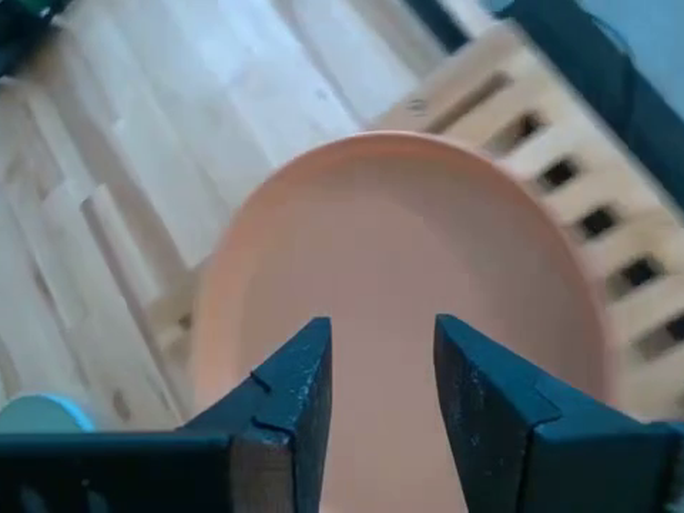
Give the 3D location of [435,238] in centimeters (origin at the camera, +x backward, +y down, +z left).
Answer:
(-21.9, -0.8, -4.4)

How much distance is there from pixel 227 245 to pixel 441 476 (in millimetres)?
152

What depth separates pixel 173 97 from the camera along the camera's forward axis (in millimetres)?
493

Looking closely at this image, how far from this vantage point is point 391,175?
0.21m

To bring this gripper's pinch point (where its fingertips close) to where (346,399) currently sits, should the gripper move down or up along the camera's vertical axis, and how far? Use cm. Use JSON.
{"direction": "down", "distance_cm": 5.4}

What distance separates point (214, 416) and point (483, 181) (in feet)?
0.54

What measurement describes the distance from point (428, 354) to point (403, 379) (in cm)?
1.8

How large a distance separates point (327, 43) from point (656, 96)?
0.50 metres

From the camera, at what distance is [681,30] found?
105.3 cm

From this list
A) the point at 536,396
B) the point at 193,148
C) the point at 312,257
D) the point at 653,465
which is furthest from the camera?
the point at 193,148

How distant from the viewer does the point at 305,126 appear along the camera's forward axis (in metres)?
0.44

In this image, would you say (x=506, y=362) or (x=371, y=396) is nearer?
(x=506, y=362)

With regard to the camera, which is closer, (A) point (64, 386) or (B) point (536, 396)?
(B) point (536, 396)

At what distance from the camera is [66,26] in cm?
55.4

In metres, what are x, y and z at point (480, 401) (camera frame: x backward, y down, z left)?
(-0.077, 0.024, -0.023)

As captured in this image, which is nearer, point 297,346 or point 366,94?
point 297,346

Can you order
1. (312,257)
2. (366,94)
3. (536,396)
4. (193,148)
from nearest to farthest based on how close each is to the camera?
(536,396) < (312,257) < (366,94) < (193,148)

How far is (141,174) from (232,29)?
0.596 feet

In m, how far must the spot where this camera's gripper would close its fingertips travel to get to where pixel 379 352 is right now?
0.12

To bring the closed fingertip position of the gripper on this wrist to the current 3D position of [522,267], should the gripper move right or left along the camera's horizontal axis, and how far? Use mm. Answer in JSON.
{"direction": "right", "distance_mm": 67}

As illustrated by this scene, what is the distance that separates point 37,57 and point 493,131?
1.965 feet

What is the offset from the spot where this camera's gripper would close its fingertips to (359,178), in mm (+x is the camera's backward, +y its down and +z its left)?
(-110, -56, 2)

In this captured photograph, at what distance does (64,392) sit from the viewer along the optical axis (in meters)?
0.52

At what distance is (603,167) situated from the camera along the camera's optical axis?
0.660 feet

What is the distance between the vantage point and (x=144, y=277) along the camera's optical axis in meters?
0.49

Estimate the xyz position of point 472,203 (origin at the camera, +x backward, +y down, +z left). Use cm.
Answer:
(-20.3, -2.4, -5.7)

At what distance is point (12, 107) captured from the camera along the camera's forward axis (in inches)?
22.73
